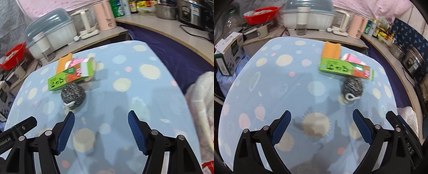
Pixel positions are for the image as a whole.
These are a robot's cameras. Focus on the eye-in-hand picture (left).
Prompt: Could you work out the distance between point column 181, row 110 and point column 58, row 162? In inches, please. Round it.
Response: 12

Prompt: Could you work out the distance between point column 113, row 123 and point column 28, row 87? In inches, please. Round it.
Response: 17

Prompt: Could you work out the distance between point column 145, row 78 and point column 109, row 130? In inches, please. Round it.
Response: 6

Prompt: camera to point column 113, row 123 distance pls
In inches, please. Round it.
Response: 8

